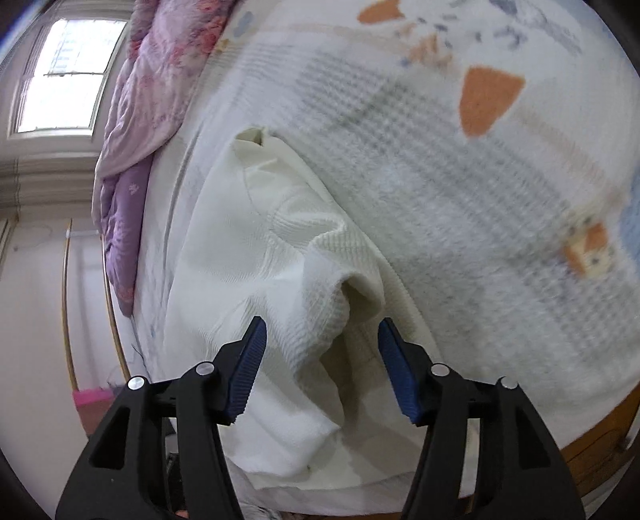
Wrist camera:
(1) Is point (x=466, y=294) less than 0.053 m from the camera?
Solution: No
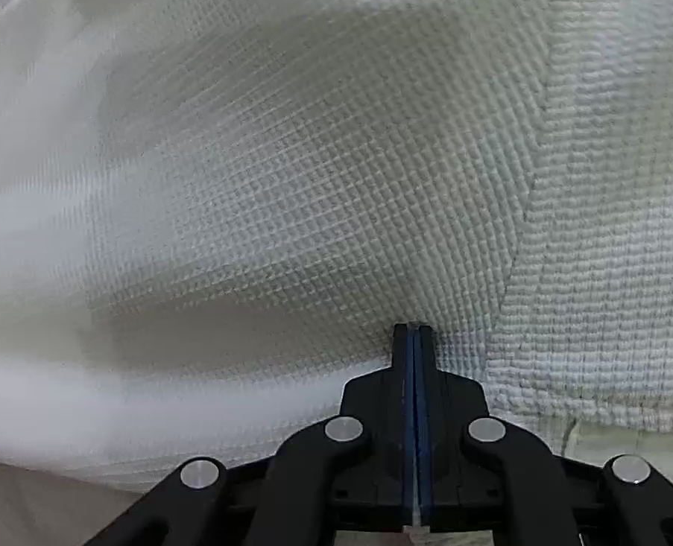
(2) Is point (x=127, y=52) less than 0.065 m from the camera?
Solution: No
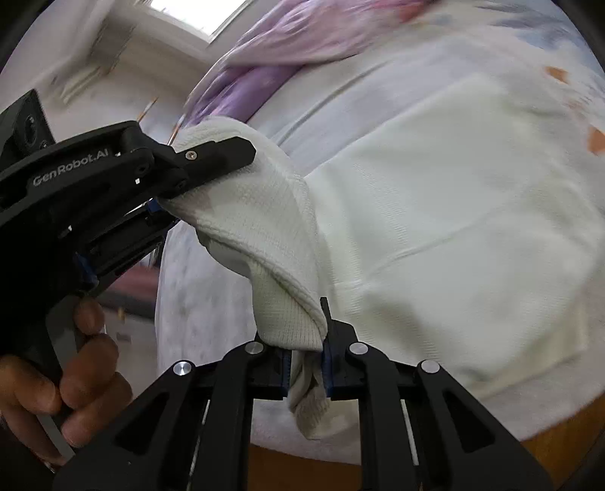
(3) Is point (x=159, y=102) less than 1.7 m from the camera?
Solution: No
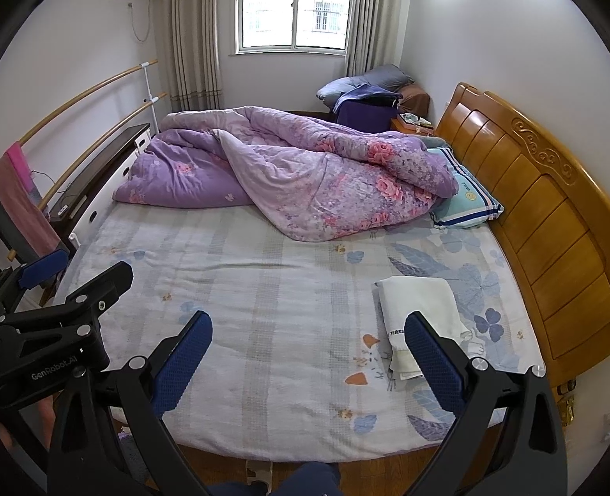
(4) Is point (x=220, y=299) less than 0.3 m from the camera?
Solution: No
